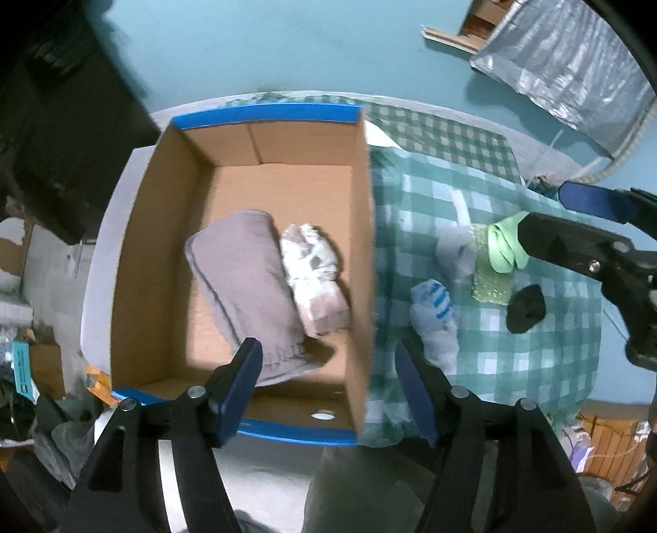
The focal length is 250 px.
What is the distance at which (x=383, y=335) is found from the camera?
0.28 meters

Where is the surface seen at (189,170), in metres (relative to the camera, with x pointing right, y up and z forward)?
(-0.185, 0.143, 0.282)

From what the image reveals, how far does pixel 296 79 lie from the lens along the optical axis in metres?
0.66

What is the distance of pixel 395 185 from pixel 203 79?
82.8 cm

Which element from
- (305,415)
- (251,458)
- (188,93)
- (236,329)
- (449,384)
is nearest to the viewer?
(449,384)

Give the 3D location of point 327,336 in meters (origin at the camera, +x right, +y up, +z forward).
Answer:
(0.000, -0.068, 0.274)

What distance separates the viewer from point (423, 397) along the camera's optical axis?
78 millimetres

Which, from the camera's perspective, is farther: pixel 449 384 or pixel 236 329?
pixel 236 329

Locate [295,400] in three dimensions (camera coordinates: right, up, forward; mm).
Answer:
(-34, -136, 250)

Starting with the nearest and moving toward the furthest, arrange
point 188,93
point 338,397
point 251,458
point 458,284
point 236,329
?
point 236,329
point 338,397
point 458,284
point 251,458
point 188,93

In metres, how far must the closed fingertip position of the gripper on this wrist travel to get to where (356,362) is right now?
0.09

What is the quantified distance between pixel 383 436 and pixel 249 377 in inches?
9.30

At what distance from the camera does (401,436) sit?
9.69 inches

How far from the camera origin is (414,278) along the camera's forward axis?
29.3 centimetres

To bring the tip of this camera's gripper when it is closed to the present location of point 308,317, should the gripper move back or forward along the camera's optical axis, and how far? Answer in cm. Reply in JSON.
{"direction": "forward", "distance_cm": 11.1}

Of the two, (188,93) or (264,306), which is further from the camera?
(188,93)

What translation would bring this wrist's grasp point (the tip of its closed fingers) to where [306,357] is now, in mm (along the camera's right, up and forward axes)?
(-19, -41, 96)

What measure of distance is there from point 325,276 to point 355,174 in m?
0.12

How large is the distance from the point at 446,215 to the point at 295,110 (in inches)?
9.31

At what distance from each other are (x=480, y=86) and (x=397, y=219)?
772 mm

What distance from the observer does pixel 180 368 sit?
25.8cm

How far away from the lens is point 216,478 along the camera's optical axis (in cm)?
4.2

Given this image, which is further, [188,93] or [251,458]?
[188,93]

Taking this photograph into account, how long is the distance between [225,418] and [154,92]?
111.2 centimetres

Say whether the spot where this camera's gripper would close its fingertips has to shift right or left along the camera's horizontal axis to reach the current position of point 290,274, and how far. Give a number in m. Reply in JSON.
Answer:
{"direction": "left", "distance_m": 0.036}

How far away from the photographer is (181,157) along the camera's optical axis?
255 mm

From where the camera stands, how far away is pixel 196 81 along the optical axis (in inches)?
23.79
